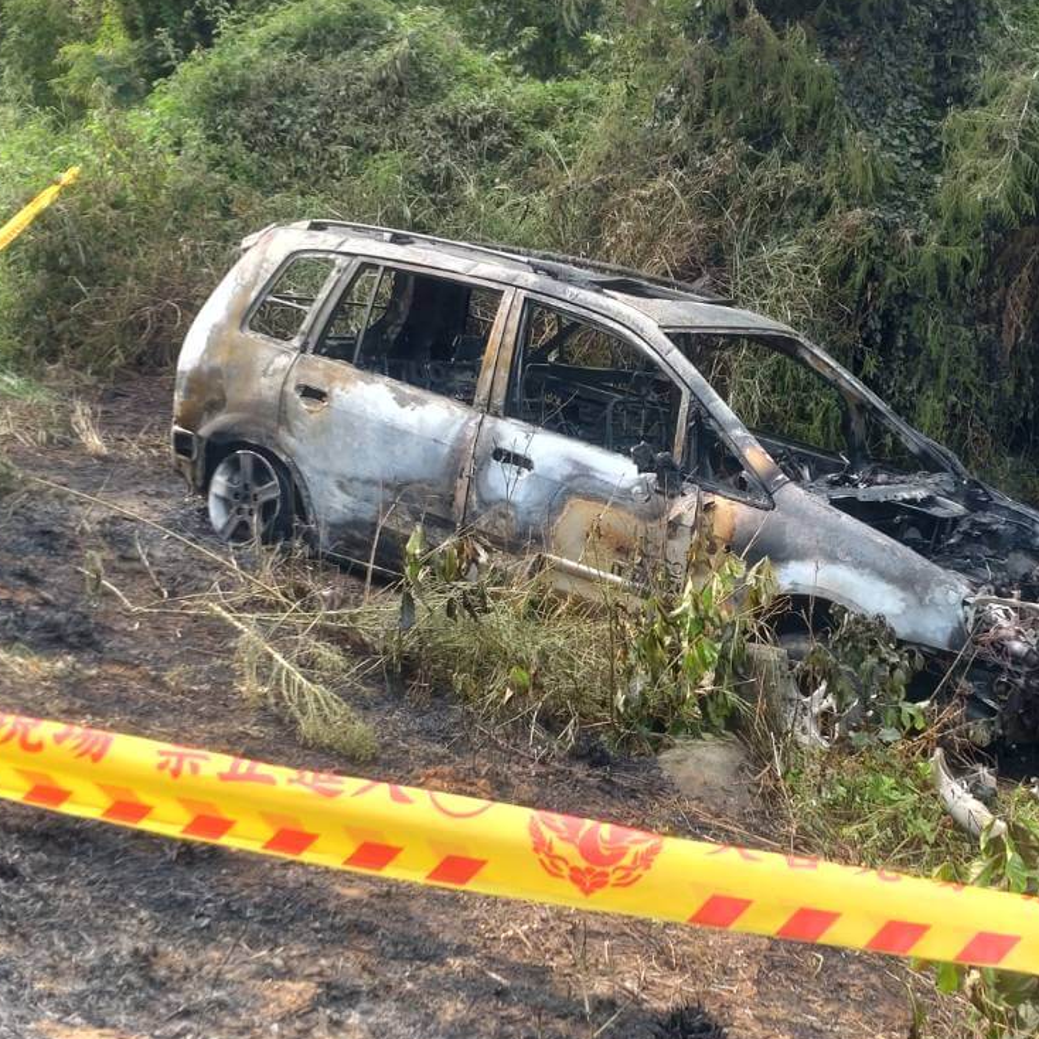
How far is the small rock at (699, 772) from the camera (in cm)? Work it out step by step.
Edge pixels: (662, 775), (753, 775)
Physical size ≈ 29.2 cm
Size in the image = 753 − 662 = 91 px
Focal length ≈ 1700 px
Distance from the camera = focal length × physical size ÷ size in the image = 1700 × 29.2 ÷ 91 = 545.5 cm
